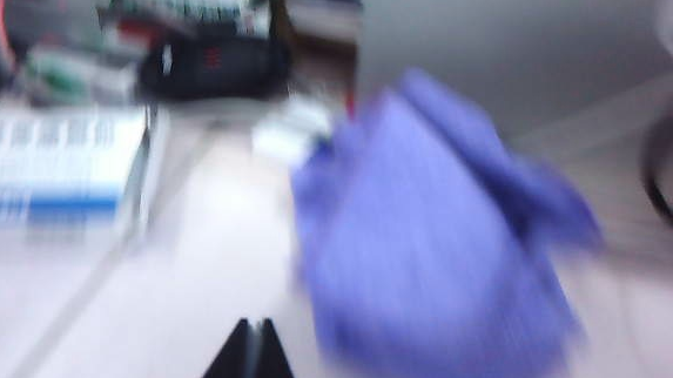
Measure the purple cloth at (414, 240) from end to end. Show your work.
True size: about 17.2 cm
Edges: (313, 154), (560, 363)
Size in pixels = sqrt((560 - 313)^2 + (363 - 154)^2) = 324 px
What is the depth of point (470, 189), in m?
0.249
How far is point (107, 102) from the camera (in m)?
0.393
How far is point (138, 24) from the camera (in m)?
0.412
